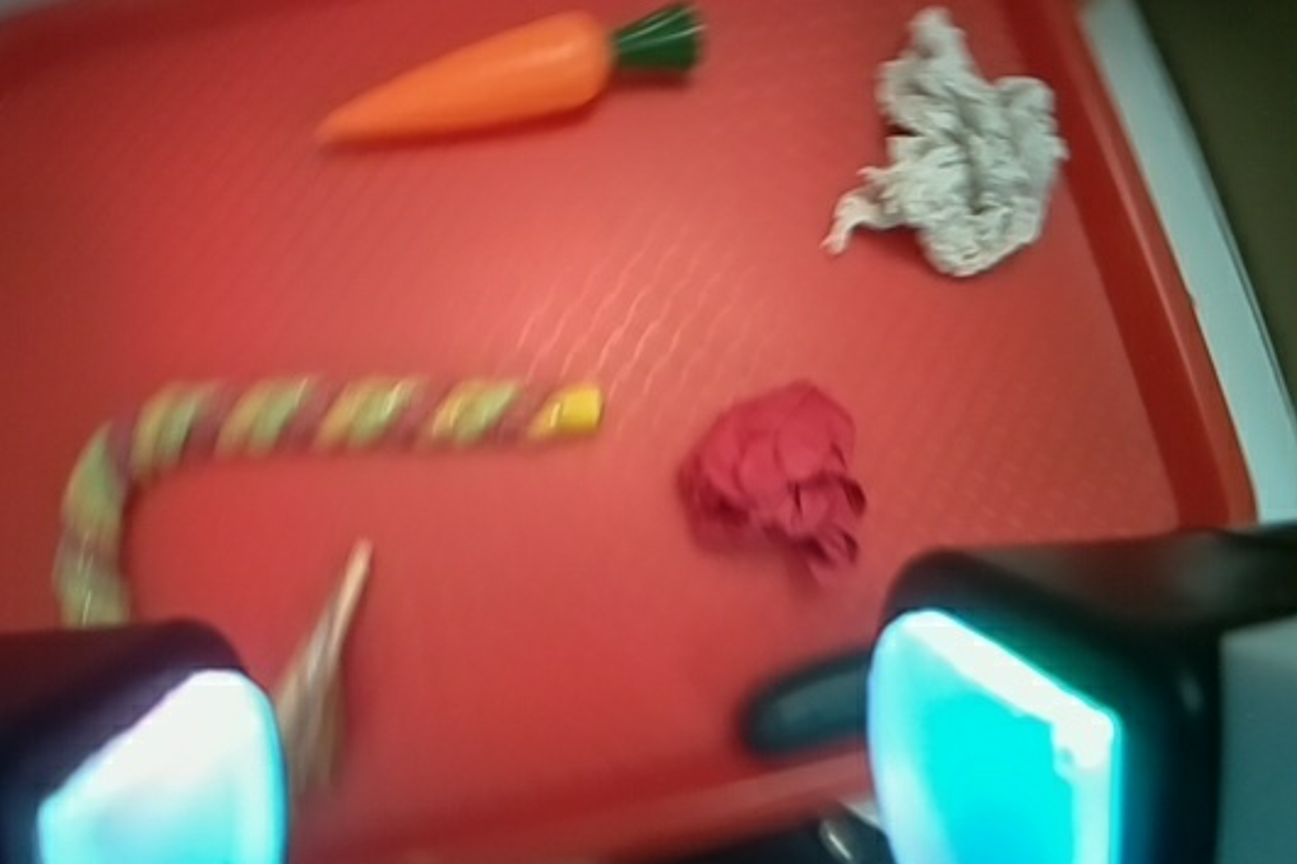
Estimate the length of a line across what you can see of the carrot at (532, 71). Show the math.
Actual size ~ 13.1 cm
Edges: (322, 138), (697, 20)
Size in pixels = sqrt((697 - 322)**2 + (138 - 20)**2) = 393 px
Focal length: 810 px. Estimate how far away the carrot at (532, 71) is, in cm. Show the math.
Distance = focal length * actual size / size in pixels = 810 * 13.1 / 393 = 27.0 cm
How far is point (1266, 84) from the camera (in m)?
0.252
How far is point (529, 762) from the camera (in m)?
0.228
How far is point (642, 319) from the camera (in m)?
0.258
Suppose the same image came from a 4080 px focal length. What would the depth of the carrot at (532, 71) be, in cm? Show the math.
Distance = focal length * actual size / size in pixels = 4080 * 13.1 / 393 = 136.0 cm
